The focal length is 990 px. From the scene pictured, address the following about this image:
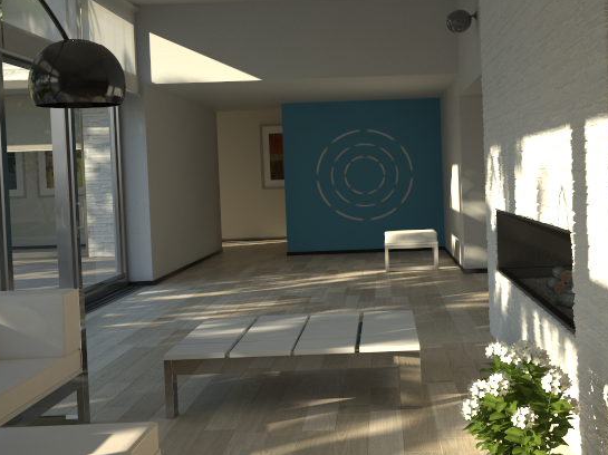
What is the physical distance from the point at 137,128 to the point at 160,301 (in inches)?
91.7

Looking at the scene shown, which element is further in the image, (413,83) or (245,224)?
(245,224)

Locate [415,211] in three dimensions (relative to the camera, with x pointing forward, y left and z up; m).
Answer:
(14.21, -1.61, 0.23)

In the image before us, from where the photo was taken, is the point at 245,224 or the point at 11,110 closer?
the point at 11,110

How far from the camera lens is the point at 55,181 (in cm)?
862

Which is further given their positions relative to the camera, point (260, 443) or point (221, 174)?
point (221, 174)

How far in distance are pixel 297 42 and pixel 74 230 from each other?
333 centimetres

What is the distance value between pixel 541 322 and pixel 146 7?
7537mm

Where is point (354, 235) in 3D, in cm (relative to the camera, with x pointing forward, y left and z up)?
(1430, -73, -12)

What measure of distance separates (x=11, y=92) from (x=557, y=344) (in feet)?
16.6

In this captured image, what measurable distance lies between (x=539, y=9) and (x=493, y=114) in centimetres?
187

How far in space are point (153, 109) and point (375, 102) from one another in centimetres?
394

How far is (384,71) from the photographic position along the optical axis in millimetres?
10737

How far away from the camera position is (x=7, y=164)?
7193mm

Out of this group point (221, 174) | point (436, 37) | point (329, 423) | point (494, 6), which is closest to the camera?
point (329, 423)

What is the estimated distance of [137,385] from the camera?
18.5ft

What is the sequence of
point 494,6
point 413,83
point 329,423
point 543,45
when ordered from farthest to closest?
point 413,83, point 494,6, point 329,423, point 543,45

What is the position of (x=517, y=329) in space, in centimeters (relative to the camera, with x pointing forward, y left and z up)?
(543, -119, -57)

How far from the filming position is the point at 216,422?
4.69 m

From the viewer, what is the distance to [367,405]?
485 cm

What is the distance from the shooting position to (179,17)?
10.9m

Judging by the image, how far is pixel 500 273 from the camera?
6190 mm

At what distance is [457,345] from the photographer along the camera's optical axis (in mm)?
6373
